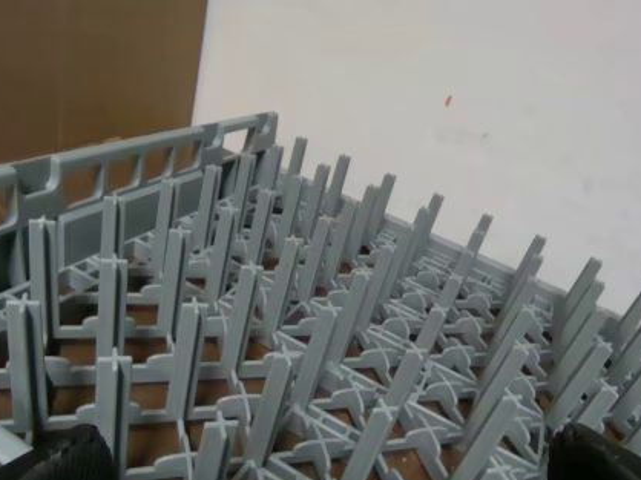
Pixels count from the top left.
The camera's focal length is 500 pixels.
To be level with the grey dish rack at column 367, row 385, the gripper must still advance 0.21 m.
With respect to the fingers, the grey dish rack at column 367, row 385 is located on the right.
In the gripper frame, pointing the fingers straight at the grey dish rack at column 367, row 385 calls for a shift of 0.03 m right and 0.15 m down.
